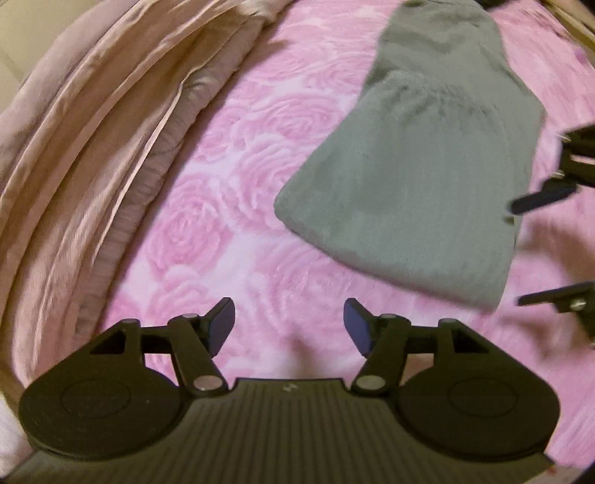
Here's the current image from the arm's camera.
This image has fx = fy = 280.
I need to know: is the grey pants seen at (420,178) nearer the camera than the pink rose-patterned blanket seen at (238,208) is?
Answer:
yes
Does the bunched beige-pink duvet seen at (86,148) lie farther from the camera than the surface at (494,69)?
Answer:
no
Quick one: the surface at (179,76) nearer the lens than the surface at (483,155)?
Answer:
no
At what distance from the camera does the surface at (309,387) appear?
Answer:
0.061 metres
